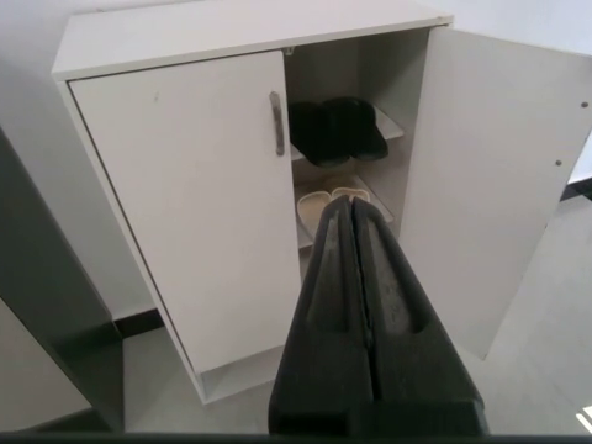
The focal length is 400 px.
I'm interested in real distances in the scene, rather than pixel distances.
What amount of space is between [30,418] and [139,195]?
50.7cm

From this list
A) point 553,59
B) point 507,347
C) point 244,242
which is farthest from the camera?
point 507,347

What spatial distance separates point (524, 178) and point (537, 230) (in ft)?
0.262

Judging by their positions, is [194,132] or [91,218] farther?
[91,218]

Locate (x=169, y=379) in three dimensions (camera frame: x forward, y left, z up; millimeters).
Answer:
(949, 293, -367)

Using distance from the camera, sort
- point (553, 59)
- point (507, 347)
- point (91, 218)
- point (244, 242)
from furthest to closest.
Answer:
1. point (507, 347)
2. point (91, 218)
3. point (244, 242)
4. point (553, 59)

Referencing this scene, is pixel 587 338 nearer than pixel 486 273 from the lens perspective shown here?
No

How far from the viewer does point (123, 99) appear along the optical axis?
0.471 m

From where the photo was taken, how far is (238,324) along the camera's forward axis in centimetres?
76.2

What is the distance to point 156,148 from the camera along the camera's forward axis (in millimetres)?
515

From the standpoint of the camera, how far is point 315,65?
788mm

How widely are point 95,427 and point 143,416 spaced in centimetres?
11.2

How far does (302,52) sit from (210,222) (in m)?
0.385

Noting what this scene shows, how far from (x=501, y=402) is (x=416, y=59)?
887mm

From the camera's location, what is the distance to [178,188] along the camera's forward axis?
0.556 m

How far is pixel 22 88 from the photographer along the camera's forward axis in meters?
0.666

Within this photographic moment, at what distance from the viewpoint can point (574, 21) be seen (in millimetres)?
985

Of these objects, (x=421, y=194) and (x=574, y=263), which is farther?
(x=574, y=263)

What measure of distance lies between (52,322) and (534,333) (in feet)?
3.966

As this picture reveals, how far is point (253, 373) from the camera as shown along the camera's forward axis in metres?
0.967

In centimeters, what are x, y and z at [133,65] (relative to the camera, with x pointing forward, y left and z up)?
(45.7, 17.8, 17.2)

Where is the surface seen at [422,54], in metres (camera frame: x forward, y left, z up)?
(0.626, -0.199, 0.262)

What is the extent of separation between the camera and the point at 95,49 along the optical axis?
493 millimetres
